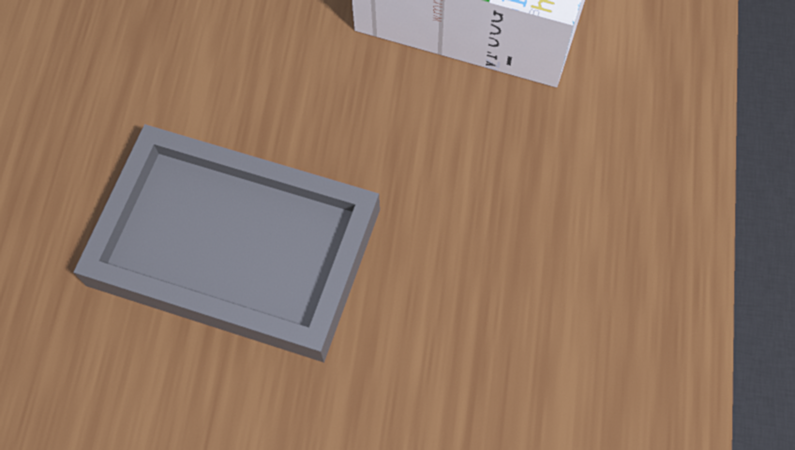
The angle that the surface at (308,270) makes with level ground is 0°.
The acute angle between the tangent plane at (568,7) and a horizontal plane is 0°.
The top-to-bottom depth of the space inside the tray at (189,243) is 0.008 m.
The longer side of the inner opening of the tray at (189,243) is 0.079 m.
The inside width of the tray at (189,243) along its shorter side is 0.049 m.
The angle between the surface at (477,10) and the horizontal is 90°.
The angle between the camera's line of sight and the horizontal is 67°.
